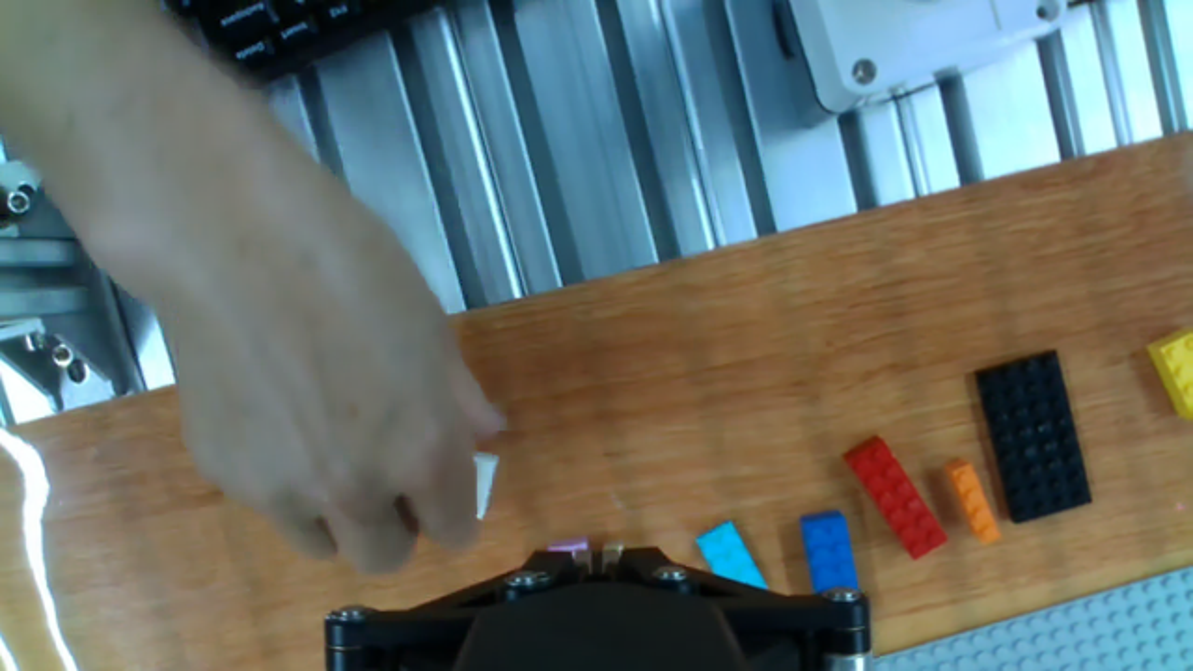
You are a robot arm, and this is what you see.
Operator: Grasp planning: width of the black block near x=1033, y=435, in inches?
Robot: 1.2 in
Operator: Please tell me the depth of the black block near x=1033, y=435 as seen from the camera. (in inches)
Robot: 13.1 in
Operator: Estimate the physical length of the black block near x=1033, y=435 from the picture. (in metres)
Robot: 0.063 m
